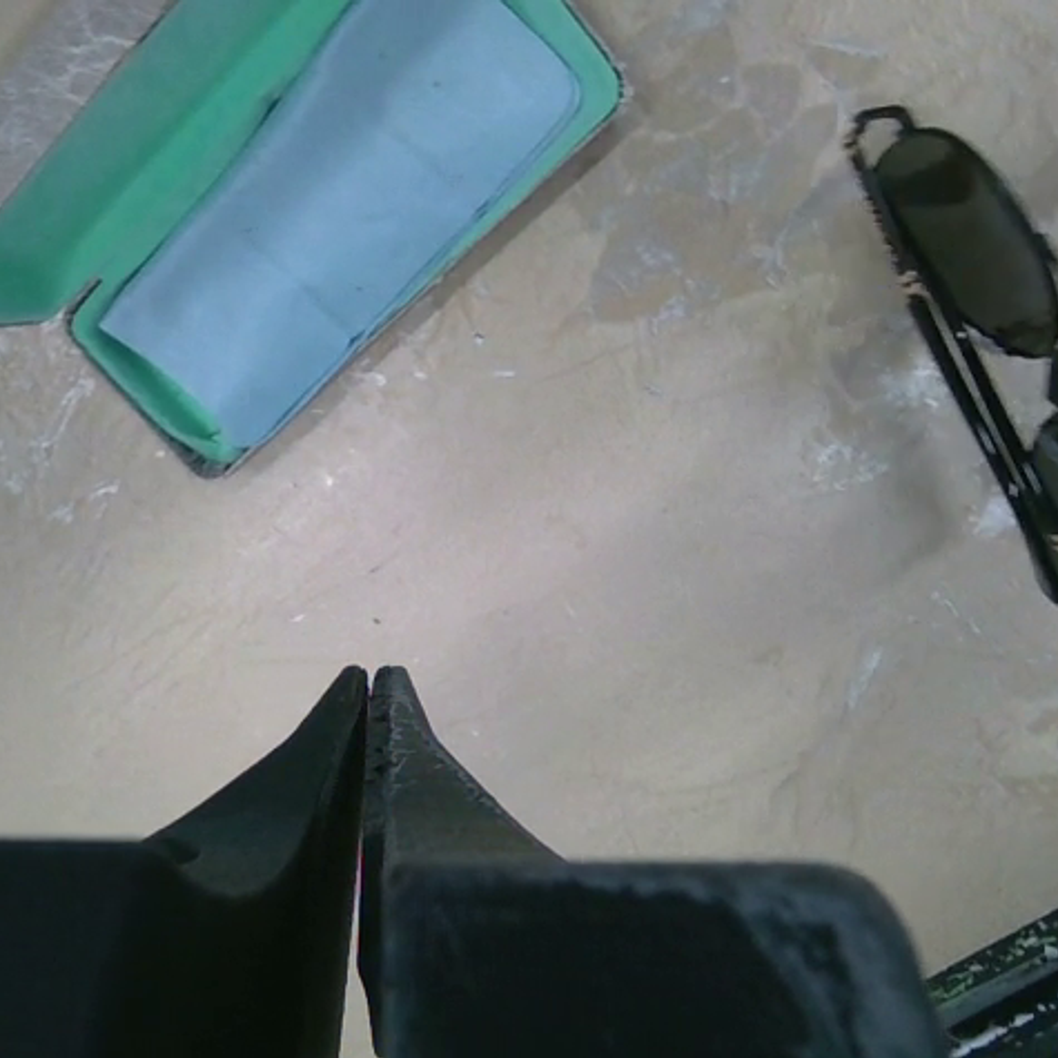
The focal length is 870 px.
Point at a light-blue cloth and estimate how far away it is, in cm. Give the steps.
Pixel: (426, 105)
Edges: (261, 131), (430, 279)
Size in pixels = √((430 - 261)² + (279 - 131)²) = 225 px
Real size ≈ 5.9 cm
Depth = focal length · real size / size in pixels = 870 · 5.9 / 225 = 22.8 cm
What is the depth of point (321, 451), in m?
0.271
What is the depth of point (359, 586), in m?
0.284
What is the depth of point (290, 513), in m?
0.278
